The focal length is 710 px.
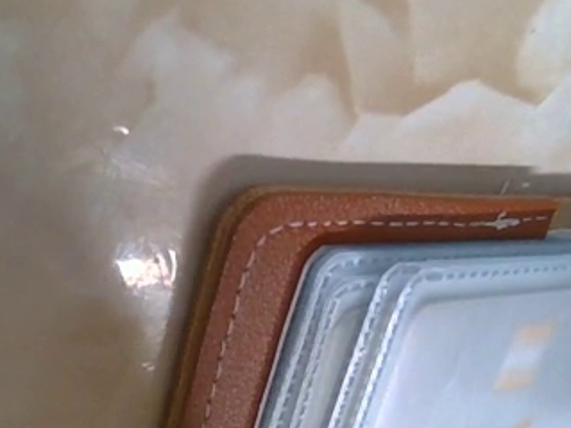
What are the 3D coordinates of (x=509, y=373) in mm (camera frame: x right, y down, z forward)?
(33, 24, 109)

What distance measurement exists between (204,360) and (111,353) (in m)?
0.011

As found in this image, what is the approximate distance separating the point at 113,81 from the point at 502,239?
0.063m

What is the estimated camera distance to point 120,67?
0.064 metres

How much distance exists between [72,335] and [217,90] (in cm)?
2.9

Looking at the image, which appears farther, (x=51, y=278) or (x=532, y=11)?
(x=532, y=11)

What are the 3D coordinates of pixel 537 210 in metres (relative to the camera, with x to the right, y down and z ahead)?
(0.036, 0.000, 0.107)

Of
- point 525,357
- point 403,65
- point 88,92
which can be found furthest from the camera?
point 525,357

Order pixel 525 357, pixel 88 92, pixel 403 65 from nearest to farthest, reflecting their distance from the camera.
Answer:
pixel 88 92 < pixel 403 65 < pixel 525 357

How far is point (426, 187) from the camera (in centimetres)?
9.8

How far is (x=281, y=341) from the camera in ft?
0.277

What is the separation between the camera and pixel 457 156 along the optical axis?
0.099 metres

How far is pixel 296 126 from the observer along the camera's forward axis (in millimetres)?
79

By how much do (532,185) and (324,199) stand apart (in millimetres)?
46

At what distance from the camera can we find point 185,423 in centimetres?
8.3

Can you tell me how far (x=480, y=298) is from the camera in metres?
0.096

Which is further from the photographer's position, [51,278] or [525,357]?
[525,357]

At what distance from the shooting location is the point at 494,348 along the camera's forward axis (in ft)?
0.338

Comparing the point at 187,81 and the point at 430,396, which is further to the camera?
the point at 430,396

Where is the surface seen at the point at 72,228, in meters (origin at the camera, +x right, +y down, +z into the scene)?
(-0.021, 0.001, 0.067)

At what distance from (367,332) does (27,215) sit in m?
0.044

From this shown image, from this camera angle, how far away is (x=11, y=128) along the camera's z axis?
5.9 cm
